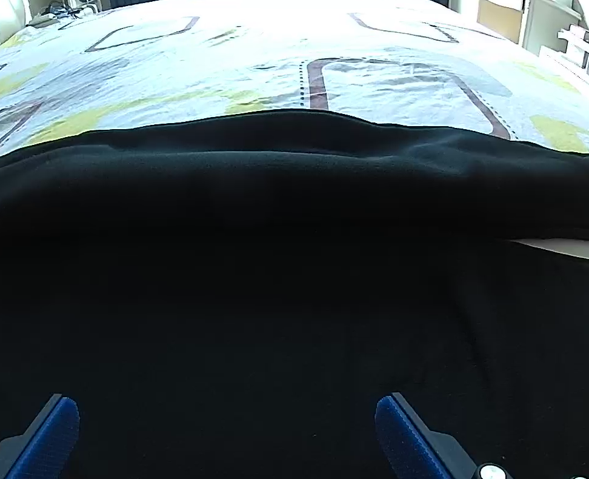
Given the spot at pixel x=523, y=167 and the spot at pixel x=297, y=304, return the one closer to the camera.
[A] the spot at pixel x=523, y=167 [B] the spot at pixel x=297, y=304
[B]
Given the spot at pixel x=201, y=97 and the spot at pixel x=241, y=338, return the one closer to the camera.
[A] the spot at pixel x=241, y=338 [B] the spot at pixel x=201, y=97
[A]
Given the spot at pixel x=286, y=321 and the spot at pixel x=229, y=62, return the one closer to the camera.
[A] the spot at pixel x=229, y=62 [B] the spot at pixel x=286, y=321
[B]
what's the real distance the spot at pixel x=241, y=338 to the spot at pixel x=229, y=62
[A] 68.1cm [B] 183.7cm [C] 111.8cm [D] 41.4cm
[D]
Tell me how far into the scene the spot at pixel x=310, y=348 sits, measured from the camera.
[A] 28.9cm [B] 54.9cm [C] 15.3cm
[C]
